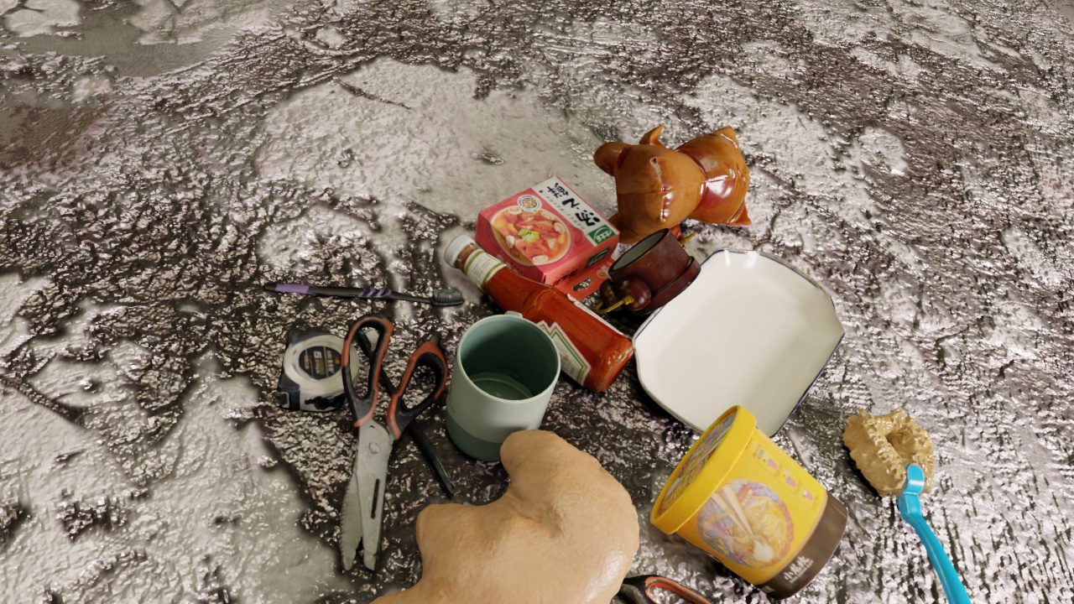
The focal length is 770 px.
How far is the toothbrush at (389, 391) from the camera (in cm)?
66.0
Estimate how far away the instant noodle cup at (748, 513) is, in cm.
61.2
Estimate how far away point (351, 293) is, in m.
0.72
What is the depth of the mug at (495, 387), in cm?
64.2
